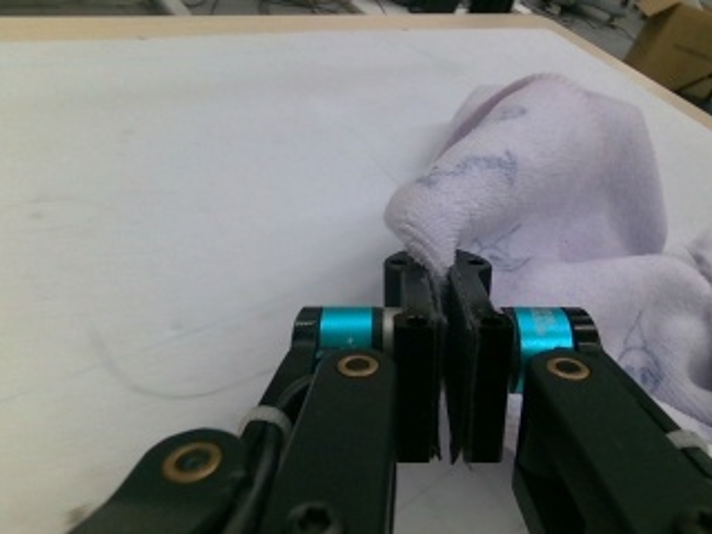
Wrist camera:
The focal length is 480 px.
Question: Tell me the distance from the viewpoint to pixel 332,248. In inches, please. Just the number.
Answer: 7.9

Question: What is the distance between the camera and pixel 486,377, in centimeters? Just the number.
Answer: 7.8

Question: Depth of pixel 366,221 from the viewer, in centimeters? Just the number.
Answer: 21.6

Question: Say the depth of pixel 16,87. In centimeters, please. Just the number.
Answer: 23.1

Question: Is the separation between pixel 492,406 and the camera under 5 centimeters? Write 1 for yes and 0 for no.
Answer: 0

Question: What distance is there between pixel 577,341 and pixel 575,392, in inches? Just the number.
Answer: 0.7

